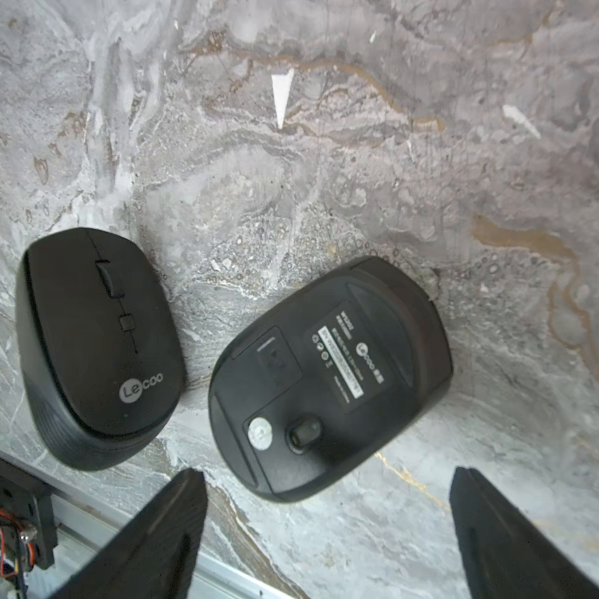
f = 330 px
(1) Suppose the picture is reflected across a vertical line. Would the logo black mouse at <100, 348> then sit to the right or left of the overturned black mouse at <330, 378>?
Solution: right
(2) To keep clear of the logo black mouse at <100, 348>, which way should the gripper head, left or right, from the camera's view?
Solution: right
